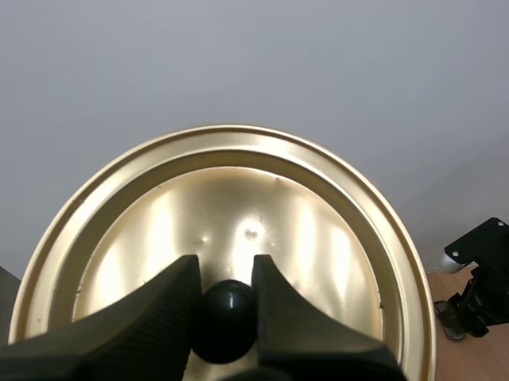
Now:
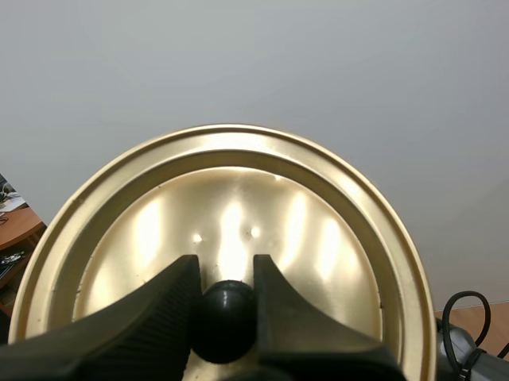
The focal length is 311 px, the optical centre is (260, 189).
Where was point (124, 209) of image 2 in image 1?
moved
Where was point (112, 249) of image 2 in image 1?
moved
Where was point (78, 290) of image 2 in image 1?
moved
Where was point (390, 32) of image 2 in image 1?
out of view
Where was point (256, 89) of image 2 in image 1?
[201, 15]
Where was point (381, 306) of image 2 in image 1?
moved
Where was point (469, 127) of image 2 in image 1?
[462, 85]
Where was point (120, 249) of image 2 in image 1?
moved
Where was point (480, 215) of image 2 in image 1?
[453, 186]
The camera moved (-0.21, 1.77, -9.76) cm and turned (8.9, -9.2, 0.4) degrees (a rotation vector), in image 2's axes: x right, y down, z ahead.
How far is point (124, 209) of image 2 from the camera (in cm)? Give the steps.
Match in image 1: it moved, so can't triangulate
Estimated depth ≈ 15.3 cm
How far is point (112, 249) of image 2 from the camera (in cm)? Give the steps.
Match in image 1: it moved, so can't triangulate
Estimated depth ≈ 14.7 cm
